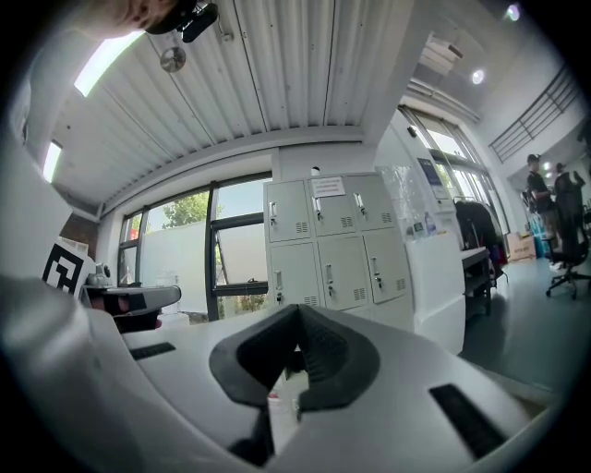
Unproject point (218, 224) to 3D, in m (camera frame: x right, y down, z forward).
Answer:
(-1.013, -0.164, 1.614)

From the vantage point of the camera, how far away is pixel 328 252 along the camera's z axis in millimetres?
809

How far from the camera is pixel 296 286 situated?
0.77 meters

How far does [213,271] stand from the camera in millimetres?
1515

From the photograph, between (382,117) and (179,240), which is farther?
(179,240)

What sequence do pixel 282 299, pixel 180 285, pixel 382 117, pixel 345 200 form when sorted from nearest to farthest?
pixel 282 299 < pixel 345 200 < pixel 382 117 < pixel 180 285

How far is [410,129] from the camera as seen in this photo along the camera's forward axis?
158.2 centimetres

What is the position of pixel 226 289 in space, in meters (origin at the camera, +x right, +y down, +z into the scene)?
(-0.822, 0.601, 1.436)

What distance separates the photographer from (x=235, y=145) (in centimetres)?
146.4

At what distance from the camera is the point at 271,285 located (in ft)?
2.56

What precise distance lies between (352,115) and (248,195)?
5.590 ft

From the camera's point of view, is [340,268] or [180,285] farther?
[180,285]

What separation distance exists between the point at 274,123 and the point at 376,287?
195.9 cm

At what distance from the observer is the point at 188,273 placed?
154.0 cm

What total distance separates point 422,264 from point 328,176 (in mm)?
868

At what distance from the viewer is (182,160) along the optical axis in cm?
147.6

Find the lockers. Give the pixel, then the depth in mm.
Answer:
[331, 248], 813 mm

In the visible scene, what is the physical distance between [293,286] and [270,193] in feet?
2.04
